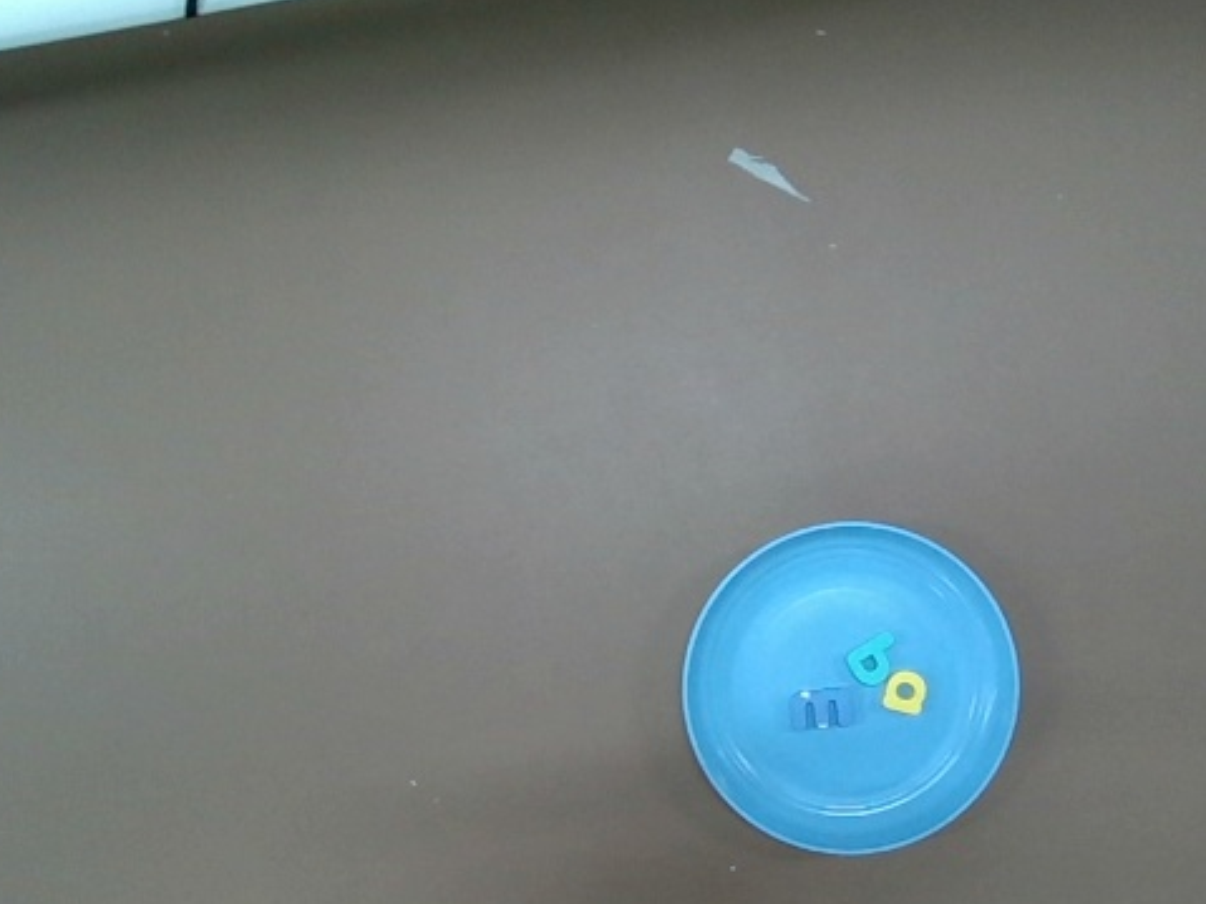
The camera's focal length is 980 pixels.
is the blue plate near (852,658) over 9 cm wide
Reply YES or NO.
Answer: YES
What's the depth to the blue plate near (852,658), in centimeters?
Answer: about 58.6 cm
